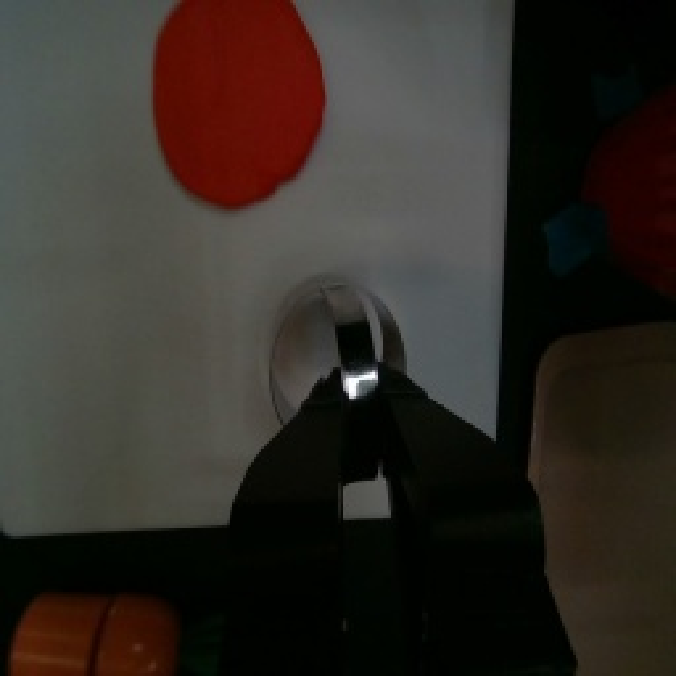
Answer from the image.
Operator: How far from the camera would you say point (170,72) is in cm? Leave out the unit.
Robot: 19.9
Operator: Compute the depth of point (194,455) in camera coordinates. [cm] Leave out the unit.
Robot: 22.8
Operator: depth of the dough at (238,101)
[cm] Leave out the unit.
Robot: 20.2
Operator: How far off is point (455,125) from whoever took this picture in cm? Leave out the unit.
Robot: 21.3
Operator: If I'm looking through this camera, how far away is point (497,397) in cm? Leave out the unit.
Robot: 23.5
